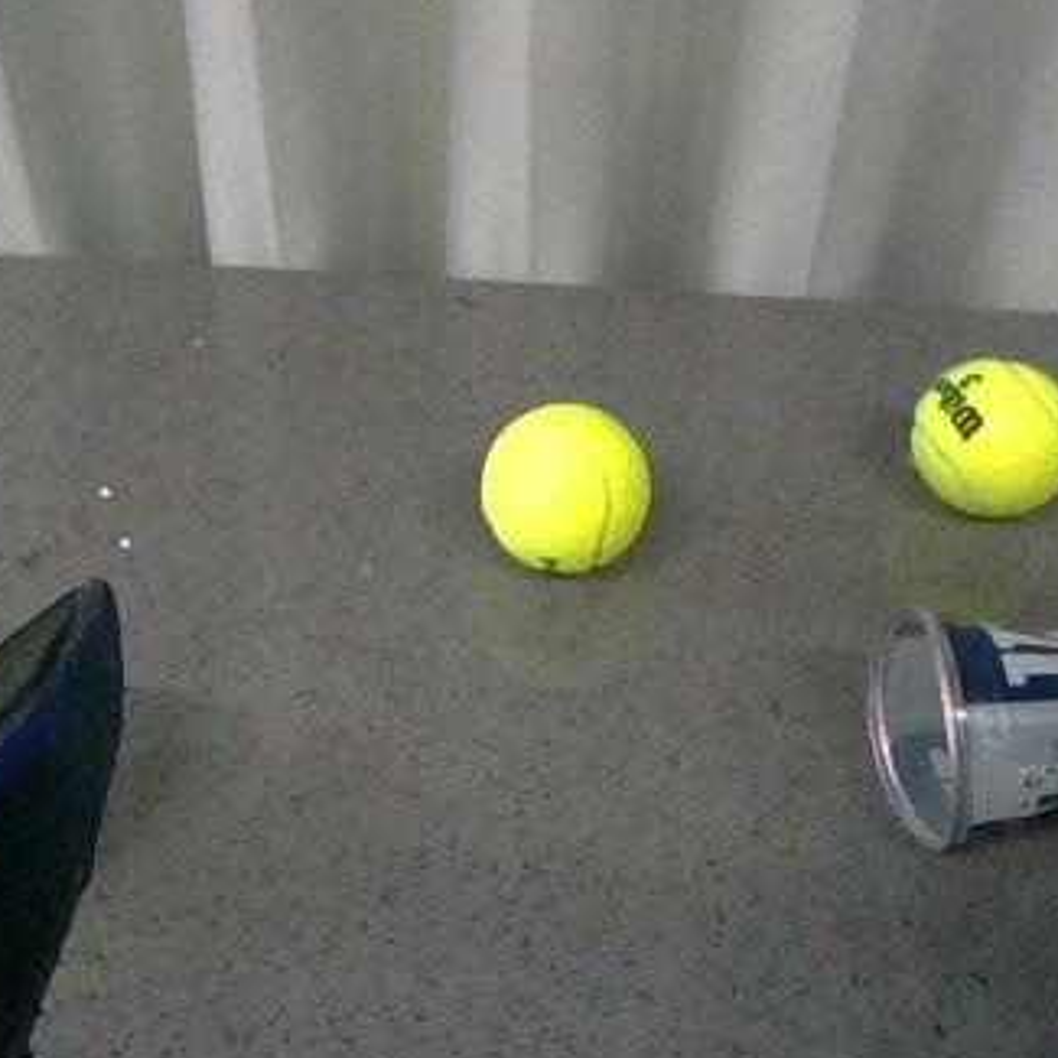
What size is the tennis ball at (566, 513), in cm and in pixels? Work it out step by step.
Real size ≈ 6.6 cm
Endpoints: (566, 405), (566, 574)
Size in pixels = 574 - 405 = 169 px
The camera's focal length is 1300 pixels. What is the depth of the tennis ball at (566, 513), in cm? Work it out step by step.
Depth = focal length · real size / size in pixels = 1300 · 6.6 / 169 = 50.8 cm
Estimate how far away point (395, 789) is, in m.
0.43
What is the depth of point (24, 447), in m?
0.59
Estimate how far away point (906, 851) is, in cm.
42.2
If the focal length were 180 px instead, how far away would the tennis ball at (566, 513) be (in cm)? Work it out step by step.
Depth = focal length · real size / size in pixels = 180 · 6.6 / 169 = 7.0 cm
